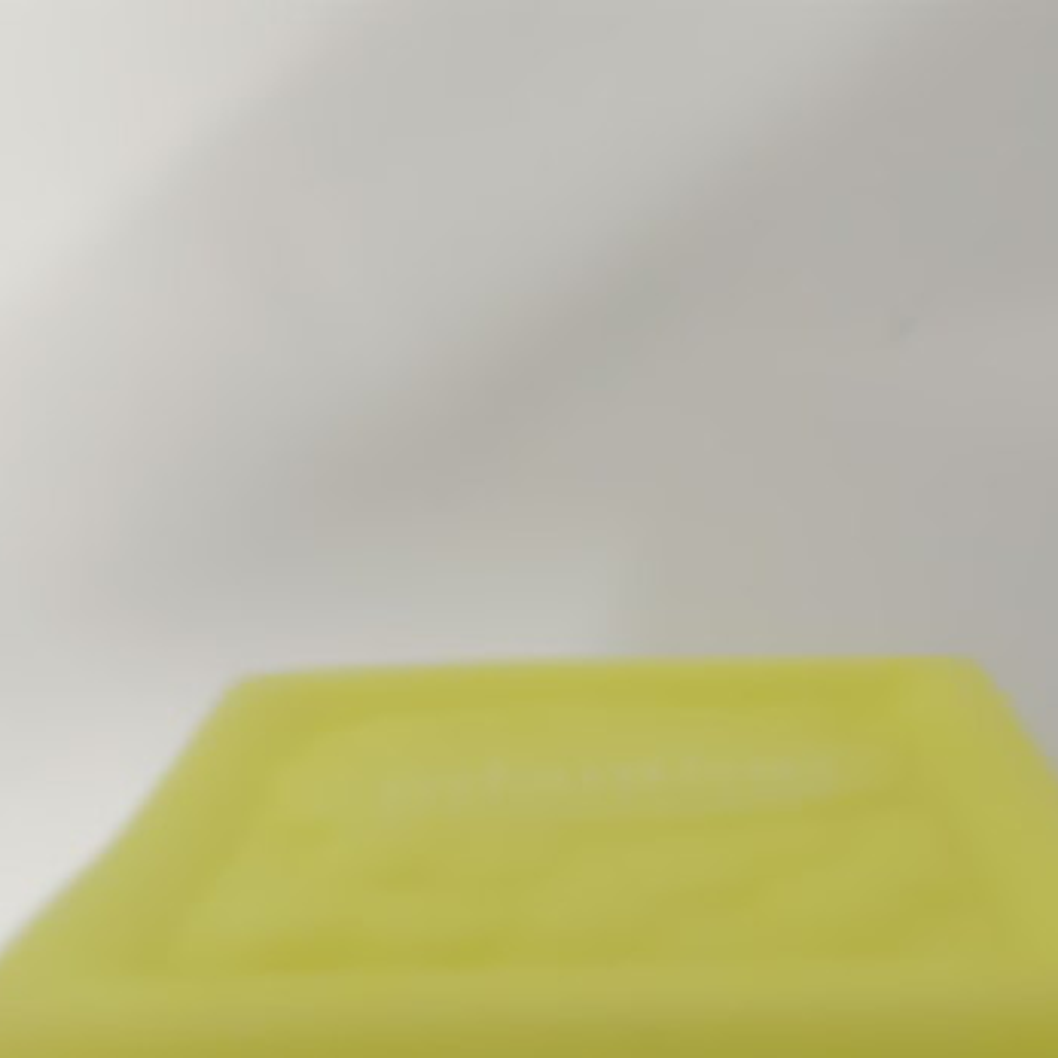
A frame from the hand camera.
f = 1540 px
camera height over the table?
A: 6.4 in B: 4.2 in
A

